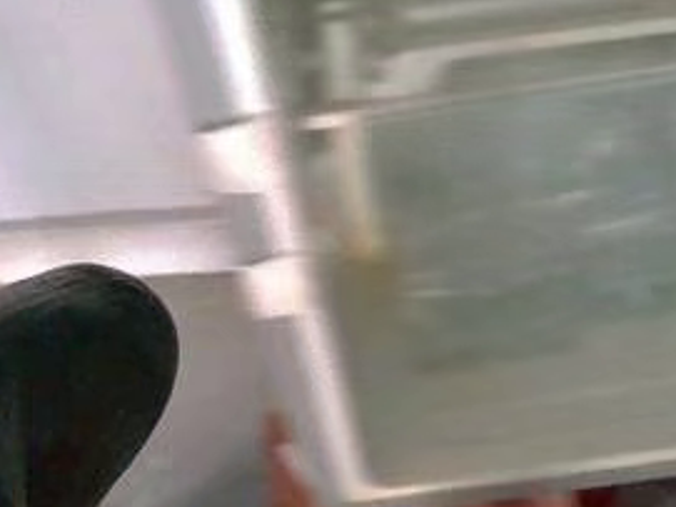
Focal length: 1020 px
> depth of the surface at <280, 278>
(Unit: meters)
about 0.483 m
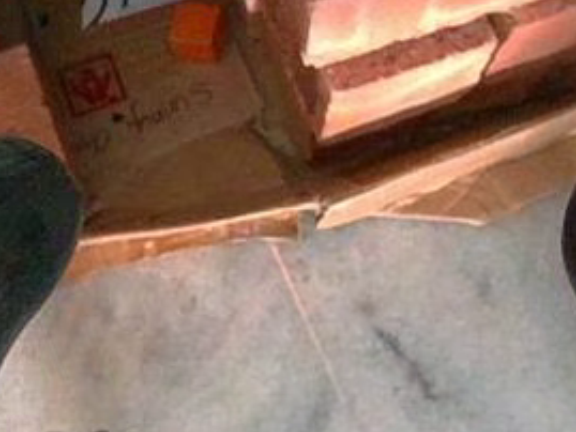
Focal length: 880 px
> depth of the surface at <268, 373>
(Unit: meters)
about 0.551 m
